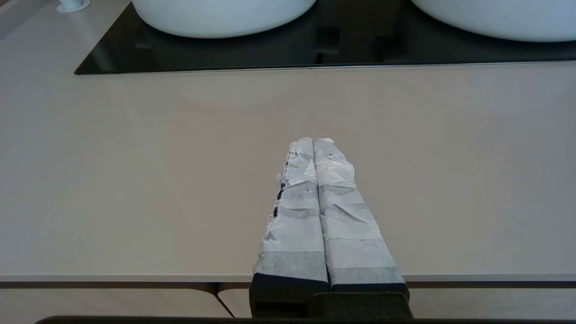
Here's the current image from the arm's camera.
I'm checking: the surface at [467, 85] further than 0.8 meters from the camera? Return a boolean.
False
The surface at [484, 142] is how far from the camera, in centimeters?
30.6 centimeters.
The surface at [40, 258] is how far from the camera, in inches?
9.7 inches.
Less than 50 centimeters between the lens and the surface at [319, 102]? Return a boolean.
True
